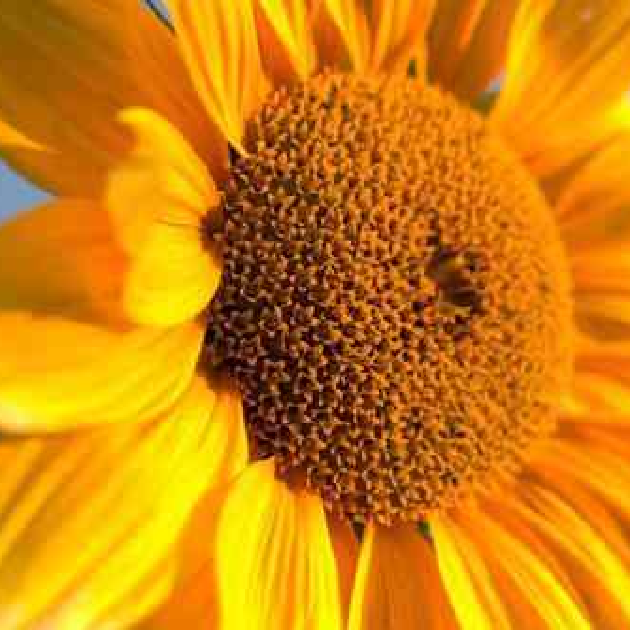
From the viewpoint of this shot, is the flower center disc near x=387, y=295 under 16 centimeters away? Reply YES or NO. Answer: NO
